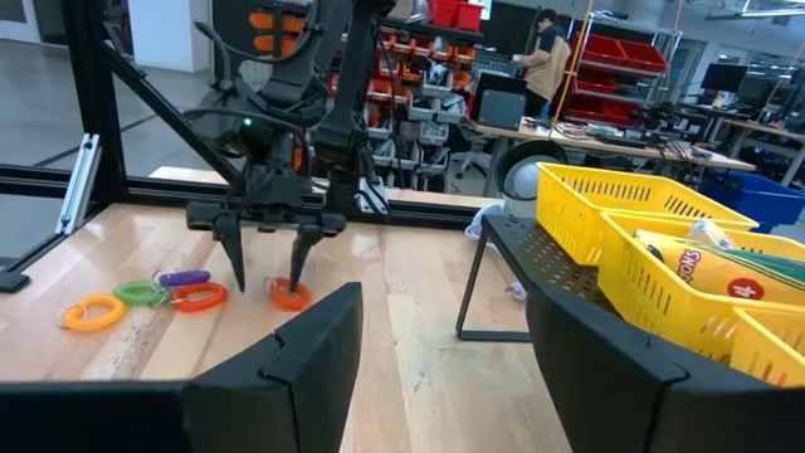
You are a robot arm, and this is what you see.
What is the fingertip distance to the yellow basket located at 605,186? around 36.2cm
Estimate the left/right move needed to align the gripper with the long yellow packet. right 17.2cm
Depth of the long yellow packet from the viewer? around 22.3cm
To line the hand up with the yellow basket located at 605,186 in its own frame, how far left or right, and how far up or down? right 19.3cm, down 4.9cm
